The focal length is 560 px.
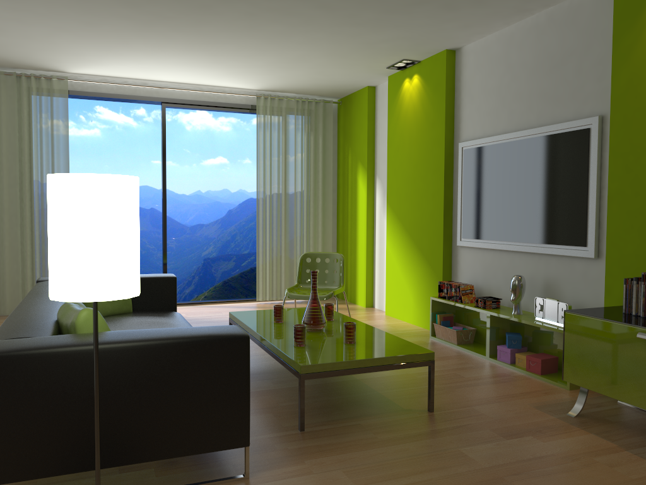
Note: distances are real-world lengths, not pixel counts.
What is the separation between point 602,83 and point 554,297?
4.93 ft

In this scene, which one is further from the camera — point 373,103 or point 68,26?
point 373,103

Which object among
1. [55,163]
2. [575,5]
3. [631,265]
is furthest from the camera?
[55,163]

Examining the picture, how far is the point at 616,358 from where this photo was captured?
288cm

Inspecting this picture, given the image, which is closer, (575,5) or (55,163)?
(575,5)

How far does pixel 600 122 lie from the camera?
3.67 m

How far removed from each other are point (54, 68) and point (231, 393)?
4983mm

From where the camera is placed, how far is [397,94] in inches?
234

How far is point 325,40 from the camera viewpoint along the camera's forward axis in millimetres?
4872

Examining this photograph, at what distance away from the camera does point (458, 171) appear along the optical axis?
509 cm

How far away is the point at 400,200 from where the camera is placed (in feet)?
19.4

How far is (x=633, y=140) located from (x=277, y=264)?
4542 millimetres

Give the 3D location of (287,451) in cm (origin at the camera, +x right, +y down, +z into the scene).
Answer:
(-17, 99, 265)

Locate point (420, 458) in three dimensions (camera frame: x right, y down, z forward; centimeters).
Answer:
(45, 100, 259)

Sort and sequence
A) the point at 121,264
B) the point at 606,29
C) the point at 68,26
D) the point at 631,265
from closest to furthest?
the point at 121,264, the point at 631,265, the point at 606,29, the point at 68,26

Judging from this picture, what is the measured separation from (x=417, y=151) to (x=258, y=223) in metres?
2.35

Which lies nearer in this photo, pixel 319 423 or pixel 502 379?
pixel 319 423

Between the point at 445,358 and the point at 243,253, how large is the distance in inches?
361

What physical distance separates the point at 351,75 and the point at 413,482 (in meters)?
4.70

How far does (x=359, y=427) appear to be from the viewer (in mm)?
2948

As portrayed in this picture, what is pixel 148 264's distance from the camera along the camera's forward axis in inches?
496

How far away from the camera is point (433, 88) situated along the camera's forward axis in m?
5.33

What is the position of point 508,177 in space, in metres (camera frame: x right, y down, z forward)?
(1.48, -0.52, 4.47)
